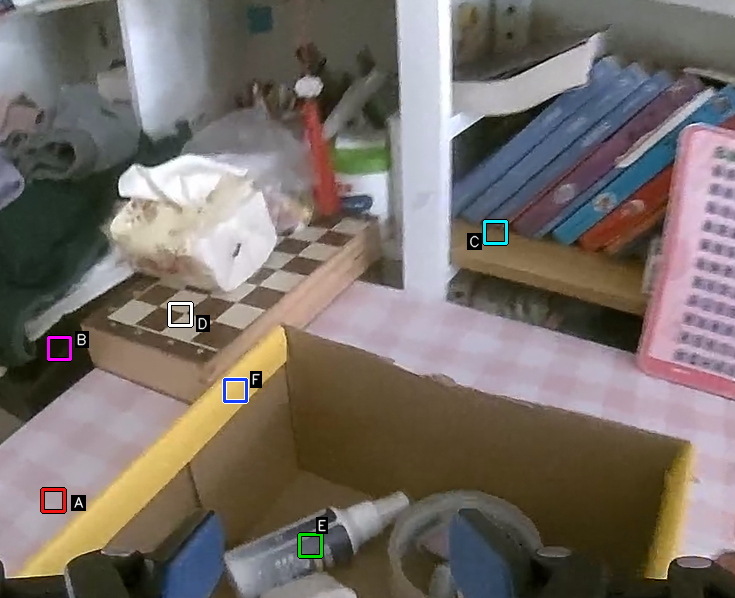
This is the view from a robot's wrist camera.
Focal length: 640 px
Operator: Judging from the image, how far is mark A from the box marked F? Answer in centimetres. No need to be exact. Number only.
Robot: 19
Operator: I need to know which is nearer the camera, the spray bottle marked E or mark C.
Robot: spray bottle marked E
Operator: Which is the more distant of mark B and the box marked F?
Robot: mark B
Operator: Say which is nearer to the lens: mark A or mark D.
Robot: mark A
